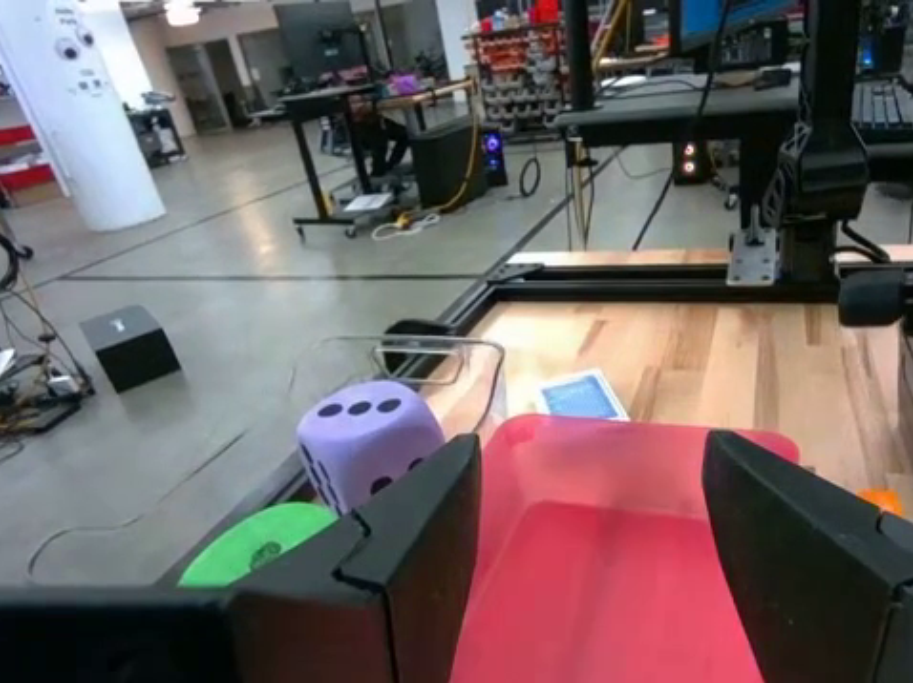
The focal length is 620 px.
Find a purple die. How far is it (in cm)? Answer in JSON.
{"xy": [371, 430], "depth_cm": 40.0}
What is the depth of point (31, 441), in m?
2.453
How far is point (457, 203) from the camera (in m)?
4.723
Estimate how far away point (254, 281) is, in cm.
379.3
